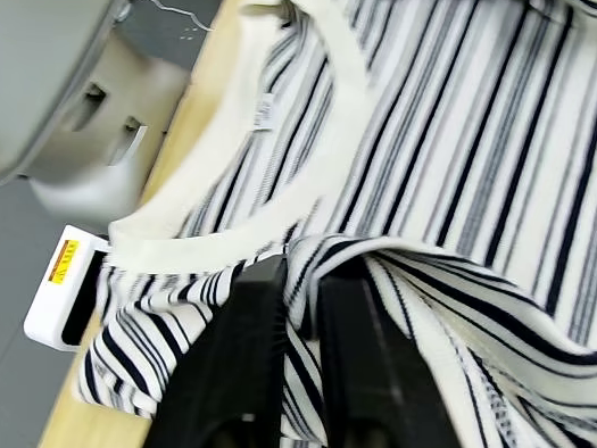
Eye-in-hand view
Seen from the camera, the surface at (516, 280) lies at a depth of 4.1 inches.
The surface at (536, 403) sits 3.6 inches from the camera.
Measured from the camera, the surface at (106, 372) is 5.3 inches away.
